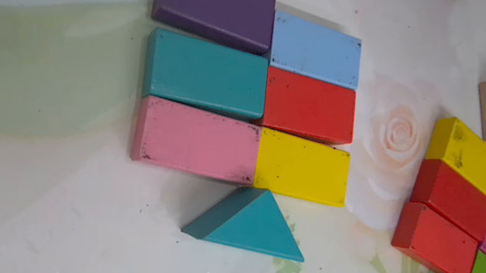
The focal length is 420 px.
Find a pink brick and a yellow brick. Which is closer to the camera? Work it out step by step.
Pink brick: pixel (185, 139), depth ≈ 19.5 cm
Yellow brick: pixel (301, 168), depth ≈ 22.3 cm
Depths: 19.5 < 22.3
Answer: pink brick
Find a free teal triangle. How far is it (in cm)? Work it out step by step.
Pixel: (244, 222)
Edges: (242, 248), (256, 188)
Size in pixels = √((256 − 242)² + (248 − 188)²) = 62 px
Physical size ≈ 2.7 cm
Depth = focal length × physical size / size in pixels = 420 × 2.7 / 62 = 18.3 cm
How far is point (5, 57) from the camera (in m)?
0.176
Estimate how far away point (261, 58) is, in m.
0.212
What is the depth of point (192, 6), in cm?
19.7
